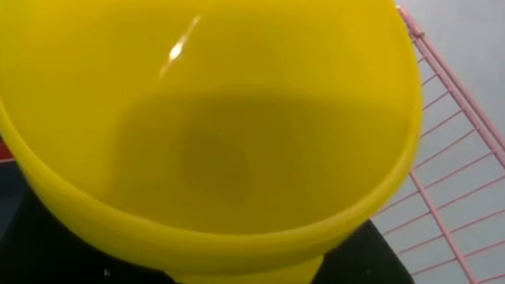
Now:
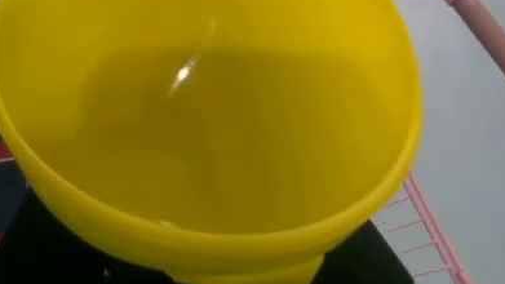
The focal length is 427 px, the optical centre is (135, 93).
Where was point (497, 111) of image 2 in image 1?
out of view
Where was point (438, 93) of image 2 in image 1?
out of view
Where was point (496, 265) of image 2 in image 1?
out of view
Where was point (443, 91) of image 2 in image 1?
out of view
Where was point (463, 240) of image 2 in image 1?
out of view
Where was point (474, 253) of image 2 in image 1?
out of view
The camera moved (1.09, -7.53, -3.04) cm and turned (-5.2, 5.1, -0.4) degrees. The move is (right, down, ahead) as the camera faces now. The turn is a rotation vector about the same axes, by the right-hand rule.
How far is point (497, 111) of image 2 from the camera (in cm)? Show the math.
Match in image 1: out of view, so can't triangulate
Depth: about 159.2 cm
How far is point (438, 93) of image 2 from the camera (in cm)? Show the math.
Match in image 1: out of view, so can't triangulate
Depth: about 158.5 cm
